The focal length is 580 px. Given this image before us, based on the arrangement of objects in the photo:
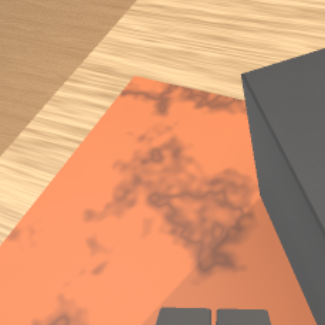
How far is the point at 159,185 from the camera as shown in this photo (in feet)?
0.799

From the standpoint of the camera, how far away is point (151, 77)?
0.954 feet

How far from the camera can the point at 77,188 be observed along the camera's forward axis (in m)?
0.252

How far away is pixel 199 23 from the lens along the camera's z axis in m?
0.312

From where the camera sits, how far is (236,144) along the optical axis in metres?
0.249

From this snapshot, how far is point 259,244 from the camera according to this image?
0.706 feet
